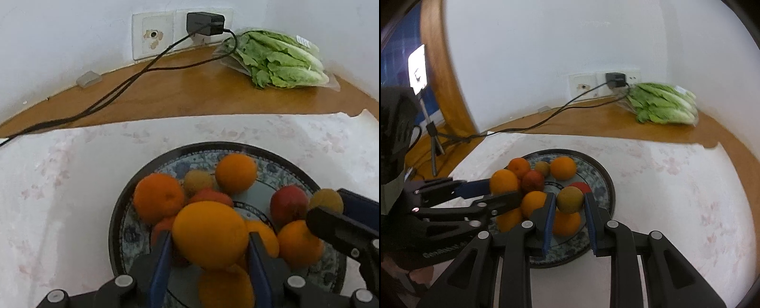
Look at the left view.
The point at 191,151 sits 0.207 m from the camera.
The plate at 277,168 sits 0.201 m from the camera.
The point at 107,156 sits 0.223 m from the camera.
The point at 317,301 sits 0.057 m from the camera.
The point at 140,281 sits 0.076 m from the camera.
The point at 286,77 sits 0.369 m from the camera.
